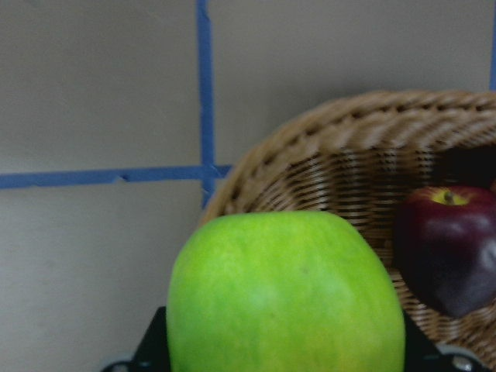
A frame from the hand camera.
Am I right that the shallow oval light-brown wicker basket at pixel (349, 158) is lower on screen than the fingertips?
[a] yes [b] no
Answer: [b] no
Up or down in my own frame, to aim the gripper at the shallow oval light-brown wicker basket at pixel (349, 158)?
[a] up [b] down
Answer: [a] up
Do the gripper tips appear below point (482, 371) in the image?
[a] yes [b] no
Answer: [b] no
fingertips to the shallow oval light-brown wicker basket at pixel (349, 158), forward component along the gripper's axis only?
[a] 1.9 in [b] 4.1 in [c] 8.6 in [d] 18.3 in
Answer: [b] 4.1 in
